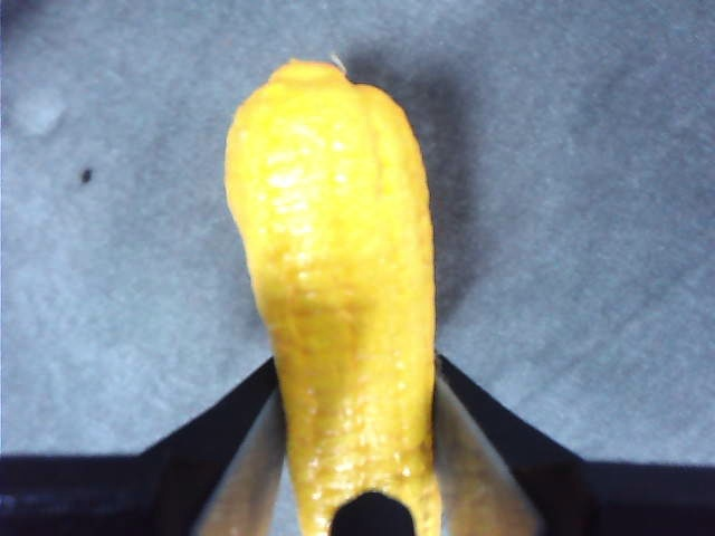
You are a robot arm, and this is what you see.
Input: At which pixel can you see the corn, and how far away, in inches?
Output: (334, 325), 3.8 inches
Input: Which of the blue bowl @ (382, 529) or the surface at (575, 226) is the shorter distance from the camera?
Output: No blue bowl in view.
Input: Tell me how far into the scene the surface at (230, 181) sits, measured from the camera. Give it in inches.
Output: 3.9
Input: Give me the direct distance from the surface at (257, 117) to the surface at (314, 373). Give it in inches.
Output: 2.0
